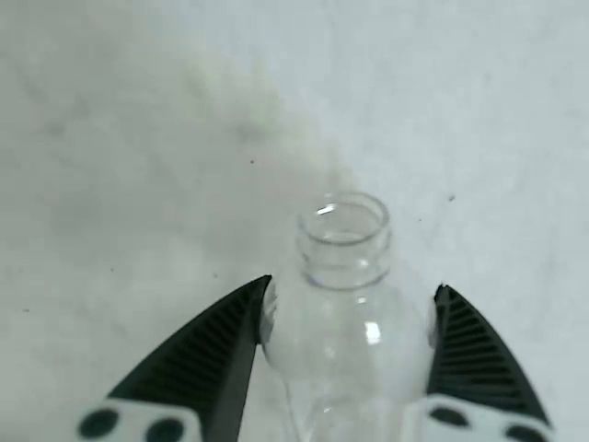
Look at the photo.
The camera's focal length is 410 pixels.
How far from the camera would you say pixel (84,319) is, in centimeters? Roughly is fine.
15
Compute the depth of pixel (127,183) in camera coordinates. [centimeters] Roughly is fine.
13
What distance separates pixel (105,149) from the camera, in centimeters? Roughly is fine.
13
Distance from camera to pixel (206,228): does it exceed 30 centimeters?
No
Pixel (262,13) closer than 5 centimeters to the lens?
No
